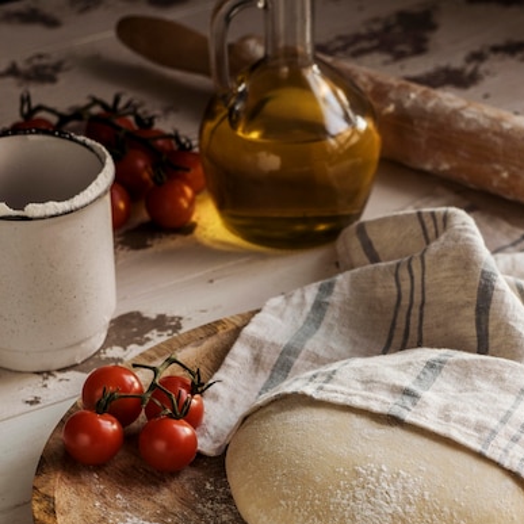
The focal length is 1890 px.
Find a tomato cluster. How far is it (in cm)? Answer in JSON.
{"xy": [134, 157], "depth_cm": 129.8}
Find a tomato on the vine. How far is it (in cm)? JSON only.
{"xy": [117, 385], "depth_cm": 103.8}
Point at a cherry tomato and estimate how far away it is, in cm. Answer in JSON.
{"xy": [92, 436], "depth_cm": 100.6}
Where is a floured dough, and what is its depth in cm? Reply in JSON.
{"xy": [375, 493], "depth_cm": 94.9}
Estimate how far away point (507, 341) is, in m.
1.04
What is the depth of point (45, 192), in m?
1.14
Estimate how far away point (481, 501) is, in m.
0.95
